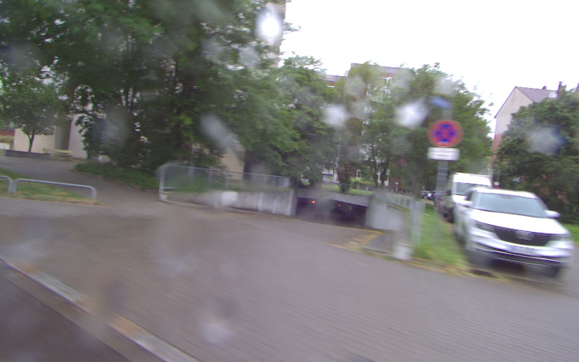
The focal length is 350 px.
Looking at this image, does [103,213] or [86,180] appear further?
[86,180]

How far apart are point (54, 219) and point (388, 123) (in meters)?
26.0

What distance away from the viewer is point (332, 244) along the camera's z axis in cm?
860

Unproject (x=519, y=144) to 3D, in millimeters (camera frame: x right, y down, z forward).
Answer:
(22805, -3463, 33888)

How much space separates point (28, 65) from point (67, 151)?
1630cm

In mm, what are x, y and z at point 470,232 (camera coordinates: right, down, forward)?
(4018, 1100, 7659)

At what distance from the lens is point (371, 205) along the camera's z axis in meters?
31.1

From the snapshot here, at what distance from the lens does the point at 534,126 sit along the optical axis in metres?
33.0

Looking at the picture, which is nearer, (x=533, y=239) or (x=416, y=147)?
(x=533, y=239)

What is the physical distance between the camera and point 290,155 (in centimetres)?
2849

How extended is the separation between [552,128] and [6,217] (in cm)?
3937

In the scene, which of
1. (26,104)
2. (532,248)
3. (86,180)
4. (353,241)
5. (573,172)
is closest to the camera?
(532,248)

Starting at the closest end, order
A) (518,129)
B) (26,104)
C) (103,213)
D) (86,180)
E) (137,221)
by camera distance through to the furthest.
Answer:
(137,221) → (103,213) → (86,180) → (26,104) → (518,129)

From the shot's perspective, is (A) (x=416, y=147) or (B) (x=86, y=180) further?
(A) (x=416, y=147)

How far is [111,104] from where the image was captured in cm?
1729

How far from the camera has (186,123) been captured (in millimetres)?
12054

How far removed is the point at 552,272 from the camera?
7209 millimetres

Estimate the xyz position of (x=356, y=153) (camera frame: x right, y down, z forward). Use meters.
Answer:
(6.27, -2.53, 32.61)

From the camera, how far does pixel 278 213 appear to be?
22.2 meters

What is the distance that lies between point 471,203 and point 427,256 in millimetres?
2761

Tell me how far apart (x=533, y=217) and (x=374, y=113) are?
24.5 m

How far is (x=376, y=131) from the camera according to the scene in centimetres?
2626

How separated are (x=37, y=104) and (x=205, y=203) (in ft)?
68.6
